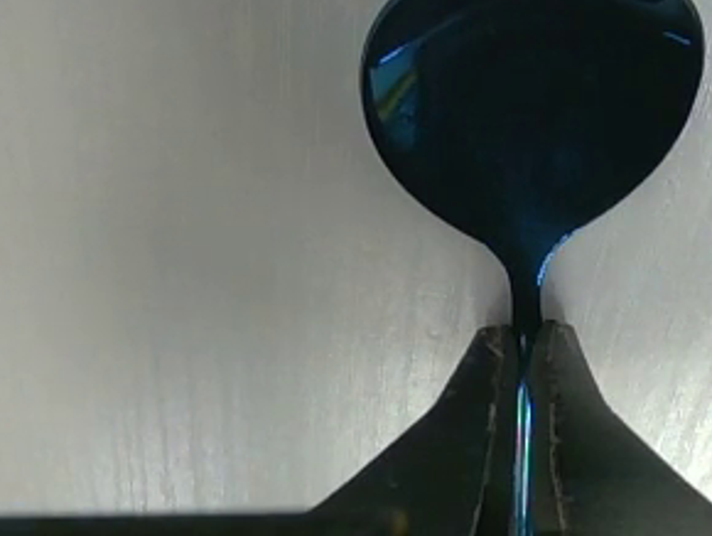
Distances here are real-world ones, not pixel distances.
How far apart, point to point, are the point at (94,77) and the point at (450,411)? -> About 63 mm apart.
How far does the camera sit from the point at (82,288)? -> Roughly 150 mm.
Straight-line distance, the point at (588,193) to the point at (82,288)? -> They're about 77 mm apart.
